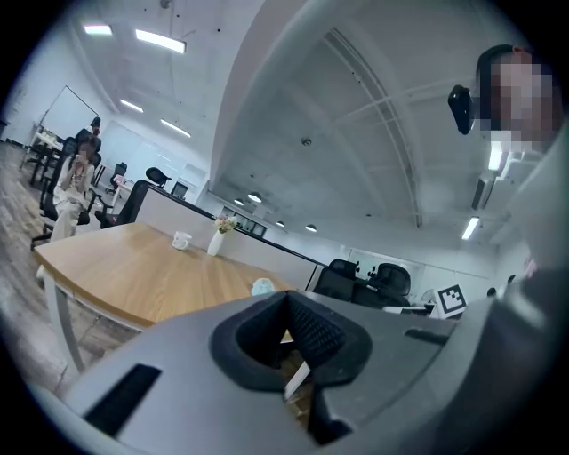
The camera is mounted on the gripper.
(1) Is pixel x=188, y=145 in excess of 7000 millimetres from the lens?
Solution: no
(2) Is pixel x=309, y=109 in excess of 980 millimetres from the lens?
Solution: yes
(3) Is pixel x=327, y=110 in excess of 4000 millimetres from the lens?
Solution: no
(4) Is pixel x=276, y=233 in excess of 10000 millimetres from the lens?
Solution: no
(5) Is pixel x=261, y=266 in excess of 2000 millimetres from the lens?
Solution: no
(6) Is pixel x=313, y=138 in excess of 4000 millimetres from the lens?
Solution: no
